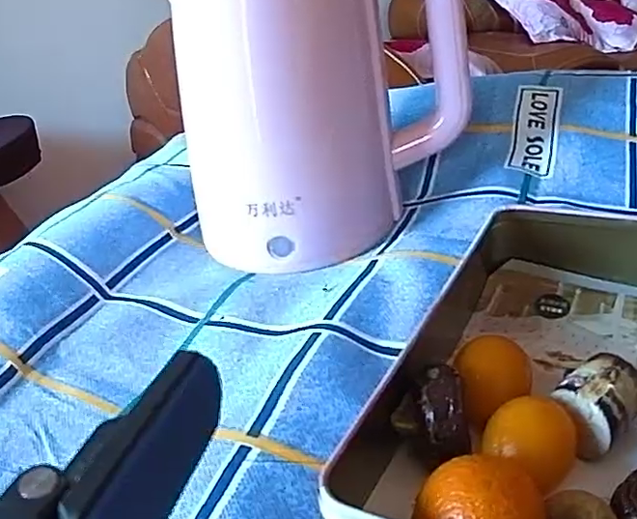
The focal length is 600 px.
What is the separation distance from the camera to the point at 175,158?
0.495 metres

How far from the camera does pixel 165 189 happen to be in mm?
445

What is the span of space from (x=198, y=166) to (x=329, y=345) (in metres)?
0.152

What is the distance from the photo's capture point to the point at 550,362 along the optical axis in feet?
0.842

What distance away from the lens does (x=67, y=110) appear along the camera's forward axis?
2015mm

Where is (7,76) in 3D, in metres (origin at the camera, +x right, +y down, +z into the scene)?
(-1.161, -0.600, 1.858)

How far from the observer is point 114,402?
0.281 meters

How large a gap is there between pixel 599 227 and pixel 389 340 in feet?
0.401

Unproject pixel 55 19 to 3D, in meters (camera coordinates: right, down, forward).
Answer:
(-0.995, -0.809, 1.866)

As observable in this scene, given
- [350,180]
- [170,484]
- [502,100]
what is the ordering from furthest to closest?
[502,100], [350,180], [170,484]

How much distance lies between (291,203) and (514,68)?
68.39 inches

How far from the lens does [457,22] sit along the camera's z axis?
1.096 ft

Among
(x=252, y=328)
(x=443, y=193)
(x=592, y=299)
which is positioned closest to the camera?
(x=592, y=299)

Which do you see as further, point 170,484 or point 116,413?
point 116,413

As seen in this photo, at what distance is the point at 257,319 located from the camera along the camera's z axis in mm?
329

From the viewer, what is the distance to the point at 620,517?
0.166 meters

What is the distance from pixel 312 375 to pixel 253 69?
0.563 ft

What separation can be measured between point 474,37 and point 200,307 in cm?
217.4

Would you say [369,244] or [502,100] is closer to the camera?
[369,244]

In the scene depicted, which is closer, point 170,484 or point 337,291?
point 170,484

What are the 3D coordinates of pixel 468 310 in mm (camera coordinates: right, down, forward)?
(73, 26, 284)

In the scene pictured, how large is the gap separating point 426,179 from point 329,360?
0.693 ft

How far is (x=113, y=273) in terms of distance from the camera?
14.53 inches
